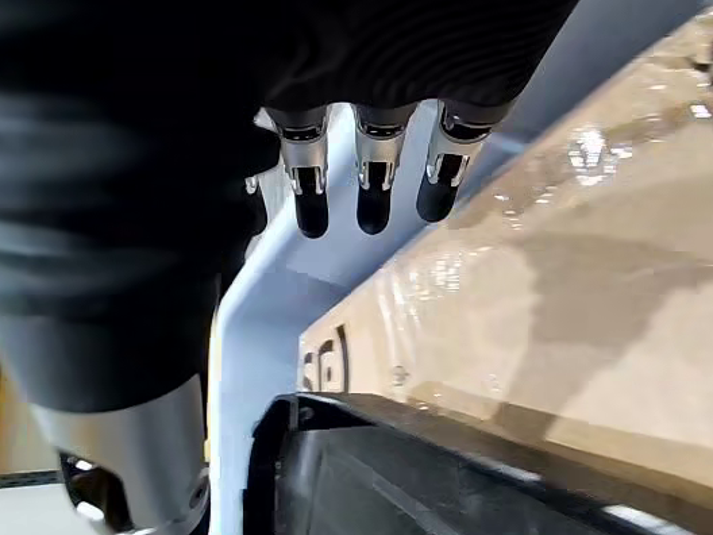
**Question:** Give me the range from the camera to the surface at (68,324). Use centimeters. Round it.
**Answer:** 6

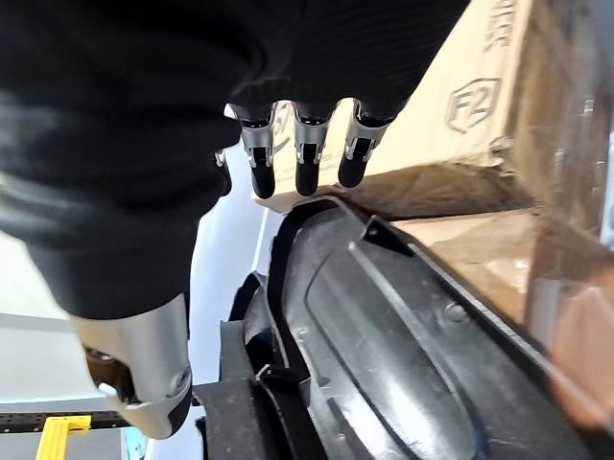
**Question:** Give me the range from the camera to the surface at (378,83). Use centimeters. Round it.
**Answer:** 8

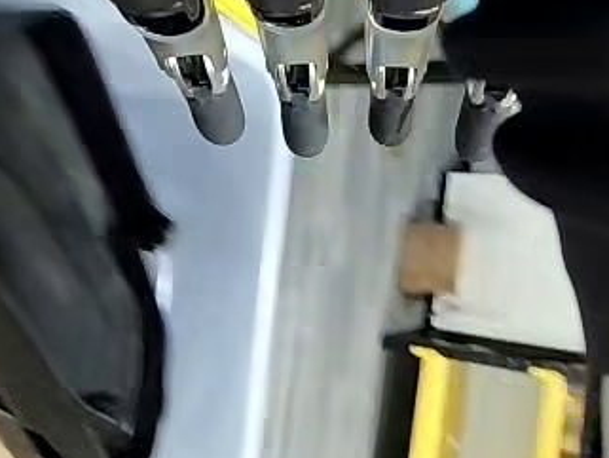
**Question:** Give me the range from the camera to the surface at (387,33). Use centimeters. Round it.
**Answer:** 14

